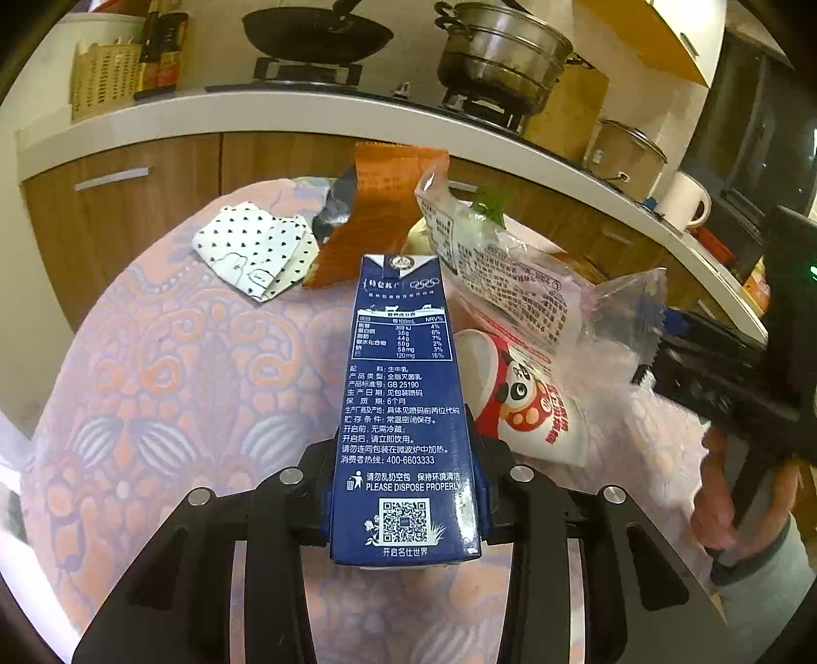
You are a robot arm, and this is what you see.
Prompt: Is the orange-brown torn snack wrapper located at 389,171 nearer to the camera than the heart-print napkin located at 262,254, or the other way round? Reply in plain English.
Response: Of the heart-print napkin located at 262,254 and the orange-brown torn snack wrapper located at 389,171, the camera is closer to the orange-brown torn snack wrapper.

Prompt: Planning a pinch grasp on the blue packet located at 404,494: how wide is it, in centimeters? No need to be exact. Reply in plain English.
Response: A gripper closing on the blue packet located at 404,494 needs an opening of about 4 centimeters.

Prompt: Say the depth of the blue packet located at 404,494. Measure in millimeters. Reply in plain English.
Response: The z-distance from the camera to the blue packet located at 404,494 is 73 millimeters.

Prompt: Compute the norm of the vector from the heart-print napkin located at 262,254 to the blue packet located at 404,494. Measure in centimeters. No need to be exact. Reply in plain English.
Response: In the real scene, the heart-print napkin located at 262,254 and the blue packet located at 404,494 are separated by 18 centimeters, point to point.

